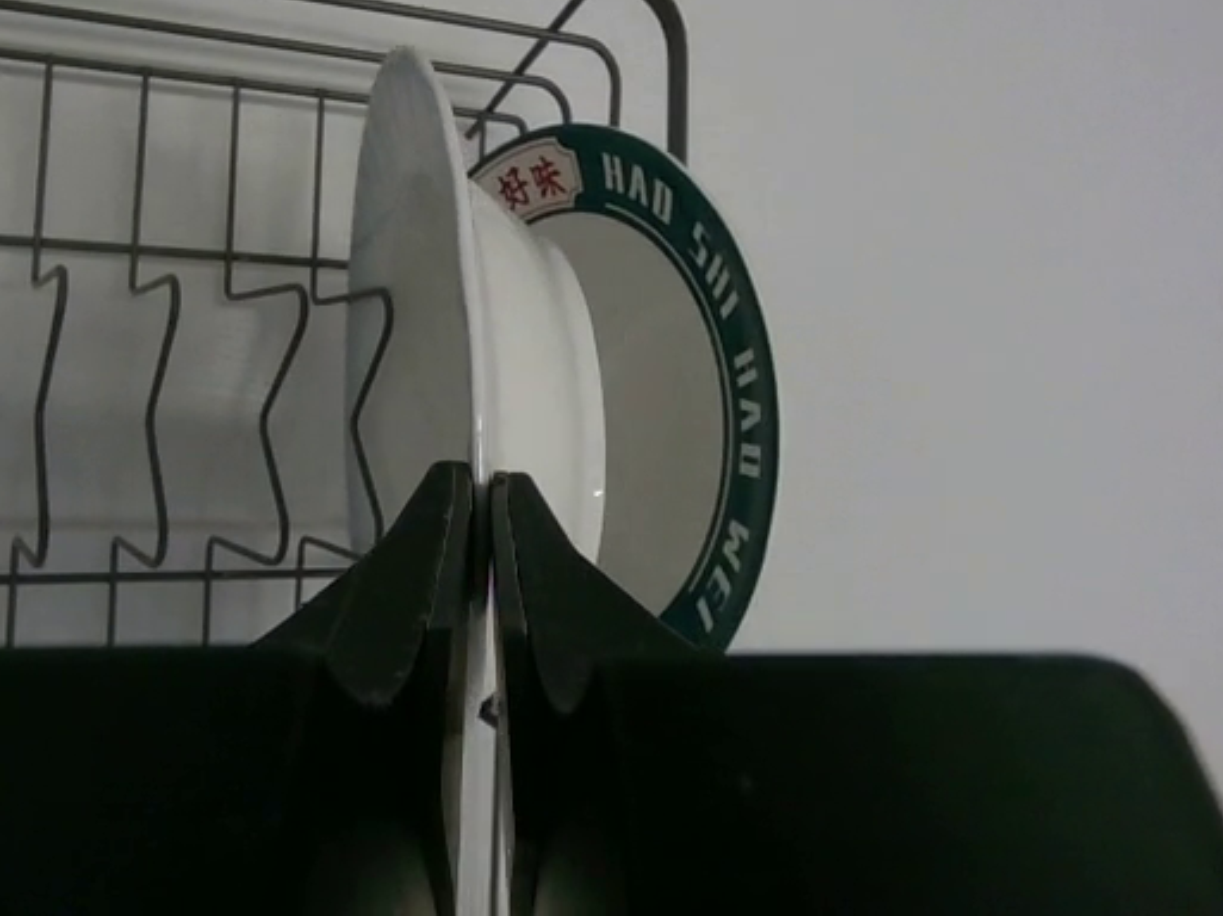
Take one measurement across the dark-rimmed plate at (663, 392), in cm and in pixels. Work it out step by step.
Physical span: about 14.2 cm
Edges: (579, 126), (740, 620)
Span in the image = sqrt((740 - 579)^2 + (620 - 126)^2) = 520 px
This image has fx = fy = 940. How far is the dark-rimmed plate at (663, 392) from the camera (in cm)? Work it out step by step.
Distance = focal length * physical span / span in the image = 940 * 14.2 / 520 = 25.7 cm
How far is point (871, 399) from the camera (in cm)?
42.4
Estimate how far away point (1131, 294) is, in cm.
47.9
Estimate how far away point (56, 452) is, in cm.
32.2
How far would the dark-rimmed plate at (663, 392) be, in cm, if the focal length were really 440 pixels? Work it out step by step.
Distance = focal length * physical span / span in the image = 440 * 14.2 / 520 = 12.0 cm
